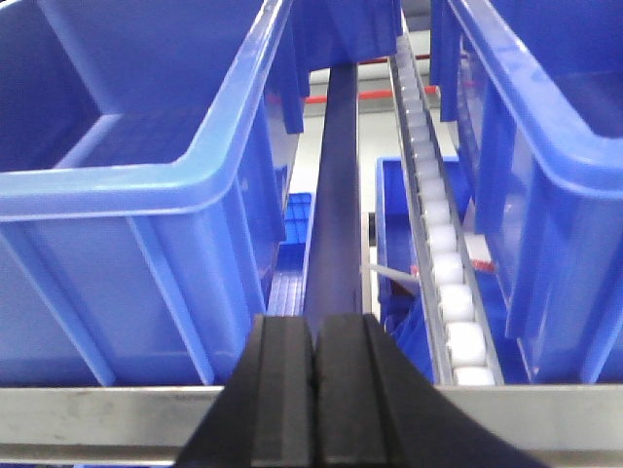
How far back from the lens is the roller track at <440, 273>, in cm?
38.6 cm
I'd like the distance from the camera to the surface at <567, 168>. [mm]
187 mm
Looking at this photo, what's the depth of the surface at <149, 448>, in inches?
12.6 in
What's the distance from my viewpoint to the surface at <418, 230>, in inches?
17.1 in
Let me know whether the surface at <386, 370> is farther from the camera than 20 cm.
no
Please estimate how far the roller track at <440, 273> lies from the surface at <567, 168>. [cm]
20.8 cm
